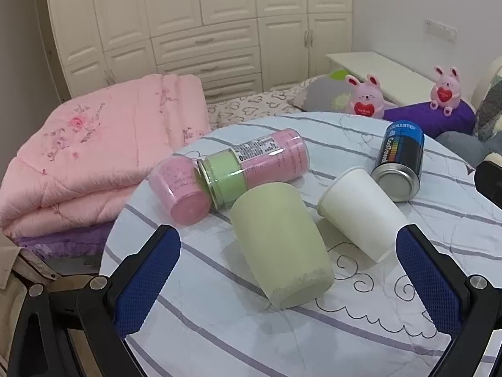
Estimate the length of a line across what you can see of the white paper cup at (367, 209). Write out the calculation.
Real span ≈ 5.9 cm
Endpoints: (345, 236), (383, 191)
Span in the image = √((383 - 345)² + (236 - 191)²) = 59 px
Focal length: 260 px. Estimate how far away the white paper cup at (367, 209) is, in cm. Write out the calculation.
Distance = focal length × real span / span in the image = 260 × 5.9 / 59 = 26.0 cm
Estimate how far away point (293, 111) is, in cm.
141.5
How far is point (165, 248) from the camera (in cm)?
9.3
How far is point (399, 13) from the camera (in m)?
1.366
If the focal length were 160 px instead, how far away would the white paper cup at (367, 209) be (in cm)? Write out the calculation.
Distance = focal length × real span / span in the image = 160 × 5.9 / 59 = 16.0 cm
